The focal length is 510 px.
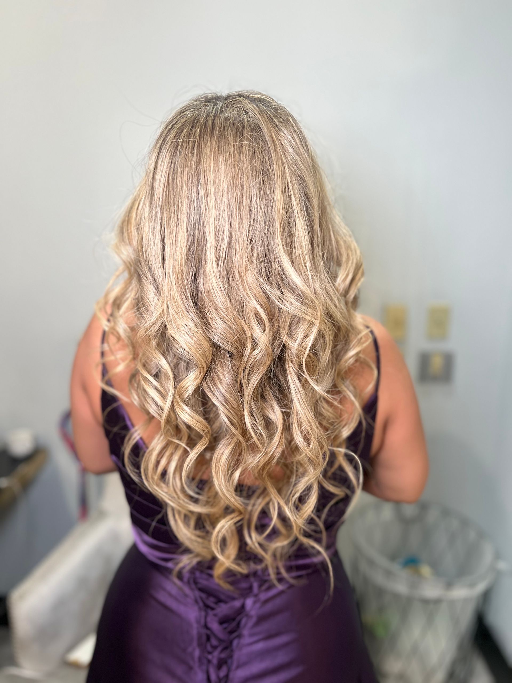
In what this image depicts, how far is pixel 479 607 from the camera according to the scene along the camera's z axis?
151 cm

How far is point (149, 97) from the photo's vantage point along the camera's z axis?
1.29 meters

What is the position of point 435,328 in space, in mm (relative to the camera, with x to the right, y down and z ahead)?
(531, -40, 1521)

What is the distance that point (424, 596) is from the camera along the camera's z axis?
137 centimetres

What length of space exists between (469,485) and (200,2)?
1.60 m

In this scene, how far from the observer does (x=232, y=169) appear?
0.68 m

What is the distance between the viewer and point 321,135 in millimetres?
1323

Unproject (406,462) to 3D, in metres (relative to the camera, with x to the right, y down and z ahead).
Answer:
(0.28, 0.22, 0.95)

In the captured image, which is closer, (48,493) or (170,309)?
(170,309)

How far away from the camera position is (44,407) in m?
1.61

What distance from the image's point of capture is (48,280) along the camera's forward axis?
147 centimetres

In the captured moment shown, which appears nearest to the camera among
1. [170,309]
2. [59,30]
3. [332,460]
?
[170,309]

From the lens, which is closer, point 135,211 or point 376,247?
point 135,211

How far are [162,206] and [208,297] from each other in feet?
0.46

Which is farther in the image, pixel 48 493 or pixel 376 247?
pixel 48 493

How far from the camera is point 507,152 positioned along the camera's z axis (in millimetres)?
1364

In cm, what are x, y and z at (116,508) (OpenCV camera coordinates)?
(-39, 46, 142)

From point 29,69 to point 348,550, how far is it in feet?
5.64

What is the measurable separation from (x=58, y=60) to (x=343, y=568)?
1.34m

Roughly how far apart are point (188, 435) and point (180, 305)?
8.6 inches

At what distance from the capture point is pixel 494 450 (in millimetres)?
1630

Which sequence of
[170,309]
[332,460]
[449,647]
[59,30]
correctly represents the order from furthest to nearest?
[449,647] > [59,30] > [332,460] > [170,309]

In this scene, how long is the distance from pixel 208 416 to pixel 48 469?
1105 millimetres
